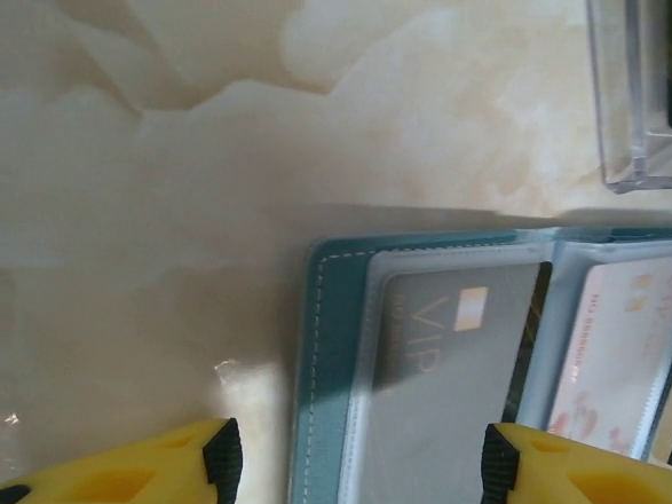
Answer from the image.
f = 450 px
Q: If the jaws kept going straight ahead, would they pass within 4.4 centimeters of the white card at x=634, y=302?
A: No.
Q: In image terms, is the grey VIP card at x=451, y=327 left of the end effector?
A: No.
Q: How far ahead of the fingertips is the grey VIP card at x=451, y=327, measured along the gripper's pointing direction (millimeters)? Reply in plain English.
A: The forward offset of the grey VIP card at x=451, y=327 from the gripper's fingertips along the tool axis is 24 millimeters.
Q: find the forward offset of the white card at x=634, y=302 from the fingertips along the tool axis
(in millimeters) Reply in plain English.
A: For the fingertips to be even with the white card at x=634, y=302, the arm must advance 53 millimeters.
